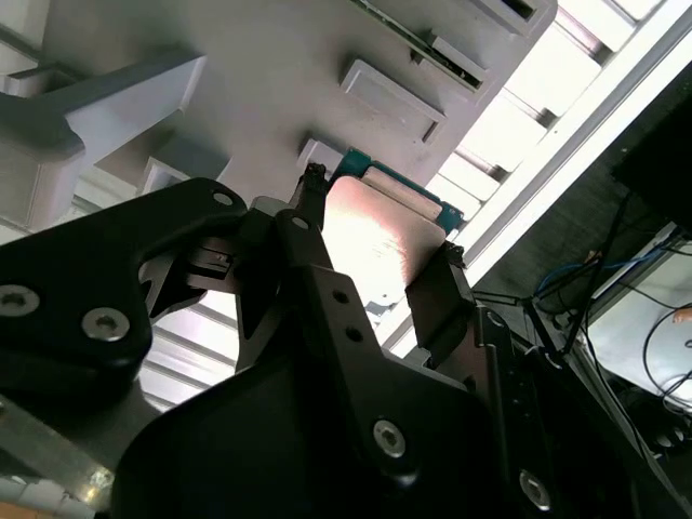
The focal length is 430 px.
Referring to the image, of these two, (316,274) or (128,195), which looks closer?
(316,274)

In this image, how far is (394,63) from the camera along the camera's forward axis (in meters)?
0.222

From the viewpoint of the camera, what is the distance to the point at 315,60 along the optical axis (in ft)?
0.731

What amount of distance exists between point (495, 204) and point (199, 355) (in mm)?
255

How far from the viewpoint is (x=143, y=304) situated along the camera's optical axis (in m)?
0.071

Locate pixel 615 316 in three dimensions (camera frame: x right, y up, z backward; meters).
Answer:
(0.774, -0.167, -1.212)

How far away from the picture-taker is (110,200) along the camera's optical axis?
0.278m

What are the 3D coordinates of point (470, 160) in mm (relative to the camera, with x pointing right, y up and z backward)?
(76, 58, -258)

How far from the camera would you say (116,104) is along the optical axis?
15.0cm

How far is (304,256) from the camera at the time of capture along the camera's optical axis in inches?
3.79

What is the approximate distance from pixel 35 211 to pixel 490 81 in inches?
7.57

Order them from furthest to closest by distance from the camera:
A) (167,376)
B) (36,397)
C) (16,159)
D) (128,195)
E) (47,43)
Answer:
1. (167,376)
2. (128,195)
3. (47,43)
4. (16,159)
5. (36,397)

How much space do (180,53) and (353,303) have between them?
18.8 centimetres

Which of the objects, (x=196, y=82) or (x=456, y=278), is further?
(x=196, y=82)

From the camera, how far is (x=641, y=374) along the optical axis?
1343mm

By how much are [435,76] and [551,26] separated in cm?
6.3

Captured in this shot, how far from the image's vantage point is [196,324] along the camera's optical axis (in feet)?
1.091

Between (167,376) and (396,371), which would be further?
(167,376)

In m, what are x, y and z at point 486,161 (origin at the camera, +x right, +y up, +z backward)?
(0.085, 0.058, -0.257)

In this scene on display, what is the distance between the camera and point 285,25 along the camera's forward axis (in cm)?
21.4

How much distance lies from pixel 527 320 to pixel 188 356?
1090mm

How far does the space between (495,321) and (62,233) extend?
4.00 inches

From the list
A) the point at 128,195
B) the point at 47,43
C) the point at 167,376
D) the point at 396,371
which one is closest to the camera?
the point at 396,371
